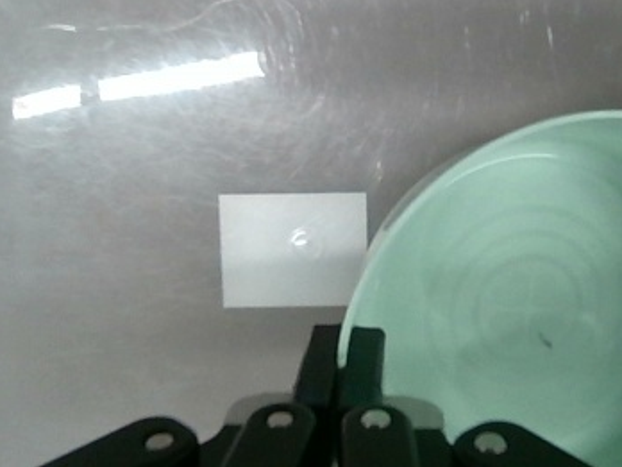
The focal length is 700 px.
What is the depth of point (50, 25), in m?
0.20
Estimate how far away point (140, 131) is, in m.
0.21
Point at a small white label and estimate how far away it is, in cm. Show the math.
Location: (294, 249)
Opposite edges: (293, 194), (293, 306)
Span in pixels = 306 − 194 = 112 px
True span ≈ 3.5 cm
Depth = focal length × true span / span in pixels = 700 × 3.5 / 112 = 21.9 cm
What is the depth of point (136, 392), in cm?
21.6
